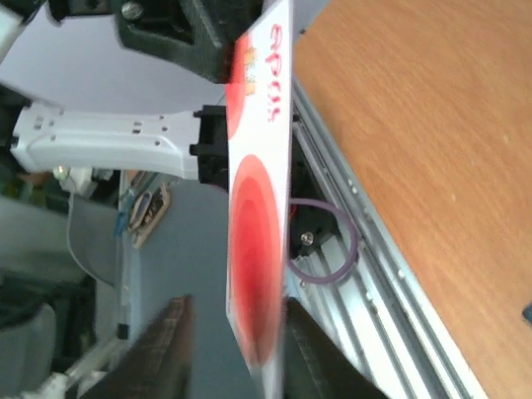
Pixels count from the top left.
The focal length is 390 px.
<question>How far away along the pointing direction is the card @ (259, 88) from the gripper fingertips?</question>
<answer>about 17 mm</answer>
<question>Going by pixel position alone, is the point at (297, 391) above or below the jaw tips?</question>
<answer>below</answer>
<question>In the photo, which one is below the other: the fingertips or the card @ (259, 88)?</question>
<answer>the fingertips</answer>
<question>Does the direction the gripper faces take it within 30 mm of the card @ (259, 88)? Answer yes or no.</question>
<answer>no</answer>
